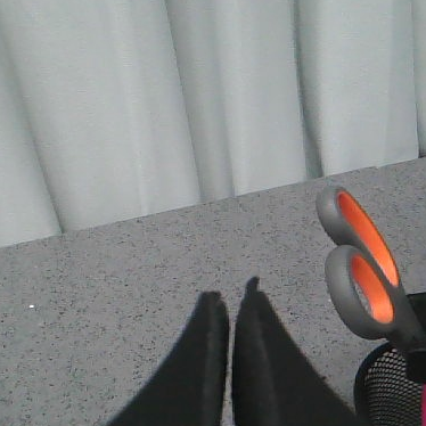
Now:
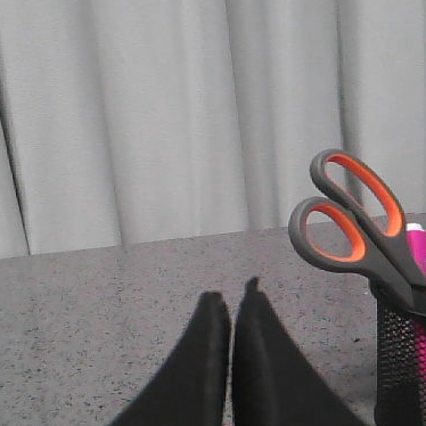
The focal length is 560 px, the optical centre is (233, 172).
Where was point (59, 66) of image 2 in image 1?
out of view
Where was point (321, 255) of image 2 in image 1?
hidden
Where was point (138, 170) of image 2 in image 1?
[70, 148]
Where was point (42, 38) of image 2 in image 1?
out of view
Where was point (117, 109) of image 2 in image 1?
[36, 84]
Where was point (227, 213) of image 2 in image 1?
[176, 189]
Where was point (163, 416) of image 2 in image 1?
on the gripper
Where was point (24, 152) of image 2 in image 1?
out of view
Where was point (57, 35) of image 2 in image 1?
out of view
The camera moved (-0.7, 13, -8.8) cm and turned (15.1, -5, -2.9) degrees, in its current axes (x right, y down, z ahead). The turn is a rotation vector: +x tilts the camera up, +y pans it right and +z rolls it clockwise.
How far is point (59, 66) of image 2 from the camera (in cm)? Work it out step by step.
In image 1: out of view, so can't triangulate
Depth ≈ 60.8 cm
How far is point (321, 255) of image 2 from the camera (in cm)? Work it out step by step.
In image 1: hidden, so can't triangulate
Depth ≈ 31.2 cm
